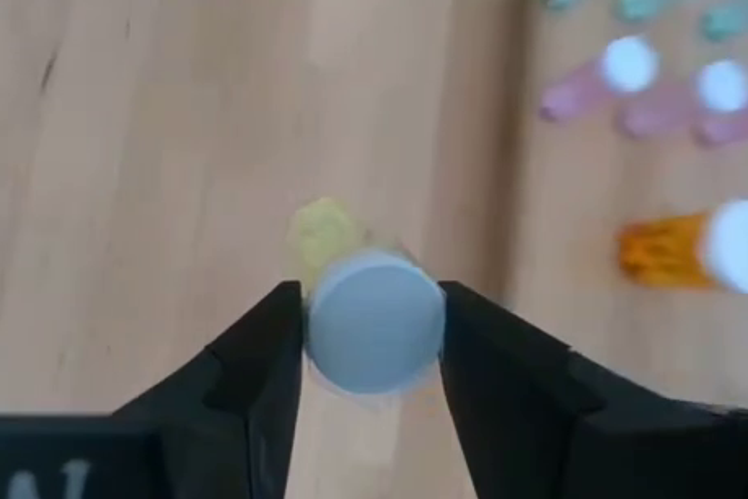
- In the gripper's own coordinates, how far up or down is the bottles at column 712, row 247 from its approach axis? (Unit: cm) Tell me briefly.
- It's 4.4 cm down in the gripper's frame.
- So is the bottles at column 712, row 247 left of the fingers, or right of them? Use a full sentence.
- In this image, the bottles at column 712, row 247 sits on the gripper's right.
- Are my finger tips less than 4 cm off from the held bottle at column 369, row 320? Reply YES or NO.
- YES.
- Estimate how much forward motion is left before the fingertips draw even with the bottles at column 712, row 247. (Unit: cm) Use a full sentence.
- The axial distance from the jaws to the bottles at column 712, row 247 is 13.2 cm.
